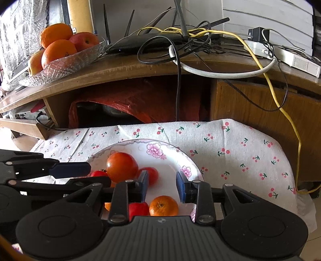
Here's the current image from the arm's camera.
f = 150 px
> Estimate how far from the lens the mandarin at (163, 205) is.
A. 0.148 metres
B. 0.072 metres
A.
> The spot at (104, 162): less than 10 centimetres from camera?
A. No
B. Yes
A.
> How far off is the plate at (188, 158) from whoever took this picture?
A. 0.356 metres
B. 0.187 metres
B.
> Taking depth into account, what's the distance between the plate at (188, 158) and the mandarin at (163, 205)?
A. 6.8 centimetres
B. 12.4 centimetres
A.
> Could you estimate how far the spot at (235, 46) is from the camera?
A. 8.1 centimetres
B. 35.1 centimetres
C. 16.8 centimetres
B.
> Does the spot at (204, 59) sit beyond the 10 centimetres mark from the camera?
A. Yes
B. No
A.
